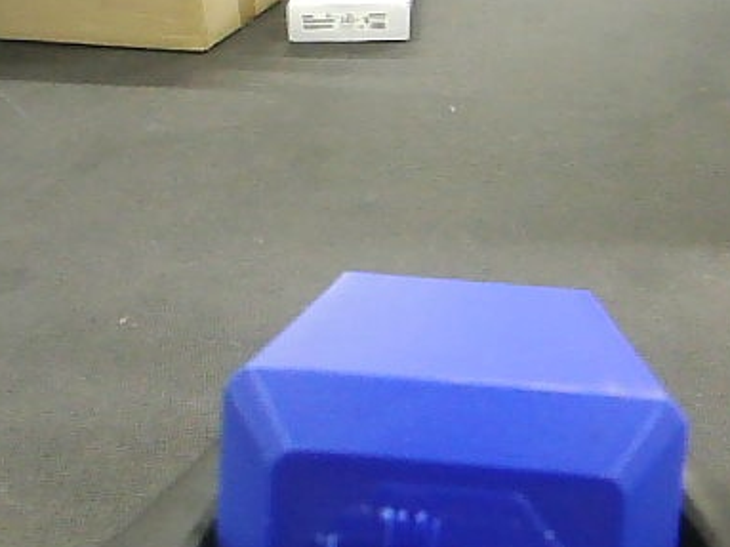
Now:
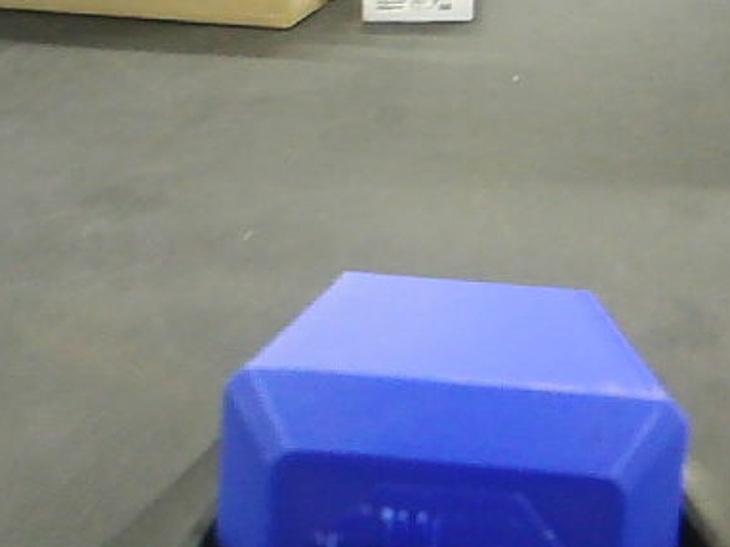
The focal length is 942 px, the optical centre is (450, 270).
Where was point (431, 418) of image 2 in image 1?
moved
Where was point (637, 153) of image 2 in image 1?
[585, 201]
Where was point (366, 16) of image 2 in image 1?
[292, 36]
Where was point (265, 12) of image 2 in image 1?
[178, 34]
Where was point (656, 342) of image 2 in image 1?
hidden
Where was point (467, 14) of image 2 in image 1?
[403, 32]
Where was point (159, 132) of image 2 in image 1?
[39, 183]
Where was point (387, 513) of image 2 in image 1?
moved
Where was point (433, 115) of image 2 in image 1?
[357, 156]
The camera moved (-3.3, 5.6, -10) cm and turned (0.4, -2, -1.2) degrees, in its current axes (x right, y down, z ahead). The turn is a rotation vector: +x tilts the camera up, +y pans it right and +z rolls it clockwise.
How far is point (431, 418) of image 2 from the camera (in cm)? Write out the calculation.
In image 1: it moved, so can't triangulate
Estimated depth ≈ 9.1 cm
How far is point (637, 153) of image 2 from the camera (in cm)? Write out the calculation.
In image 1: (585, 201)
Lens distortion: small
With the camera's turn undone = (585, 201) rotated by (-0.4, 2, 1.2) degrees = (620, 210)
Parallax in y = 210 - 153 = 57 px
Pixels from centre = 210 - 270 = -60 px
Depth = (focal length · move down - pixels from centre · move ahead) / parallax = (942 · 5.6 - (-60) · (-10)) / 57 = (5275.2 - 600) / 57 = 4675.2 / 57 = 82.0 cm
